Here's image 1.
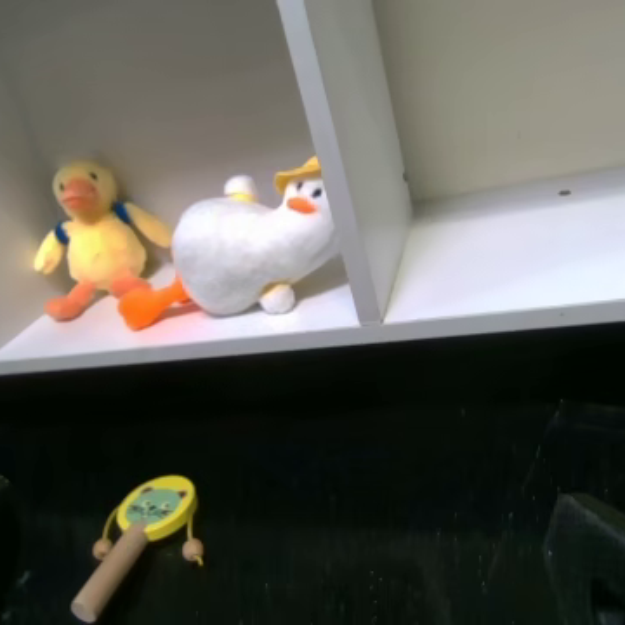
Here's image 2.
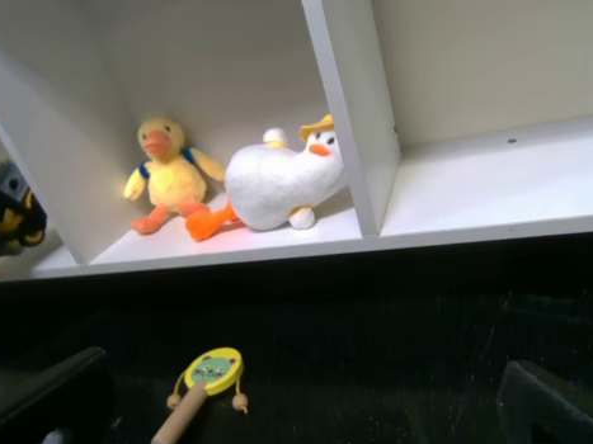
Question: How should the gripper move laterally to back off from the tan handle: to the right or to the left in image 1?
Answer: right

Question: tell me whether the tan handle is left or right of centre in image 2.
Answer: left

